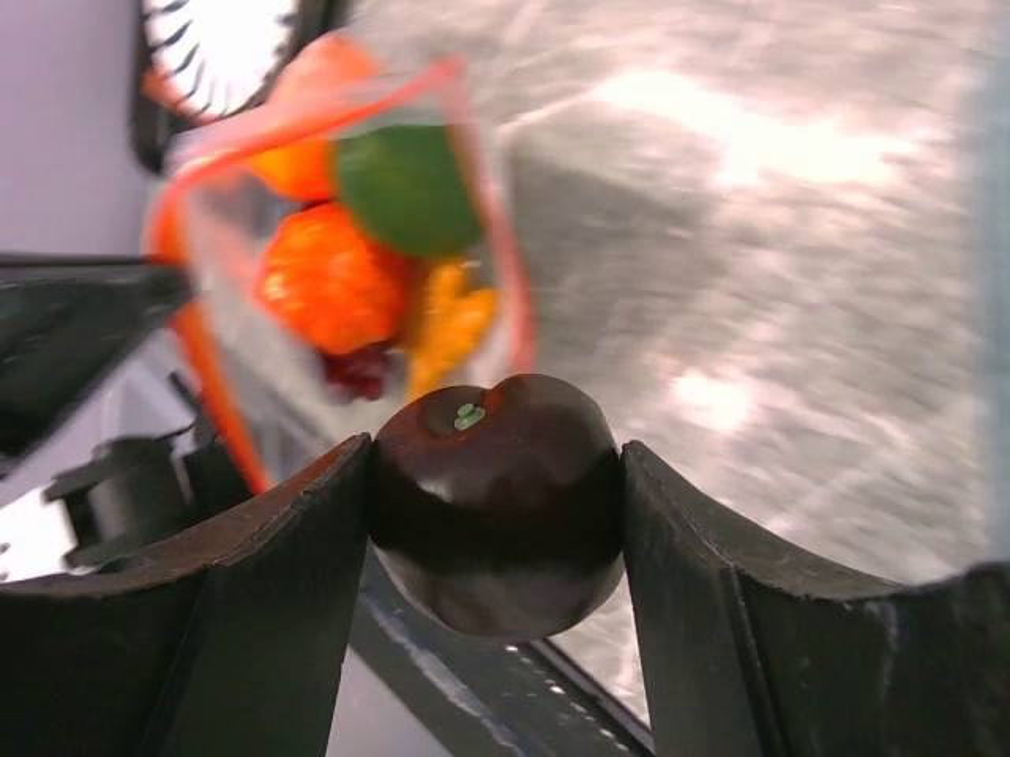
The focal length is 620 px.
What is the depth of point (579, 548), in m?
0.13
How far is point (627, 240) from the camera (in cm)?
32.4
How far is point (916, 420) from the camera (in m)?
0.26
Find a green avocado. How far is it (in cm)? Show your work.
Location: (398, 177)
Edge pixels: (388, 126), (422, 258)
Size in the image = √((422 - 388)² + (258 - 126)²) = 136 px
True size ≈ 6.3 cm
Distance = focal length · true size / size in the image = 620 · 6.3 / 136 = 28.7 cm
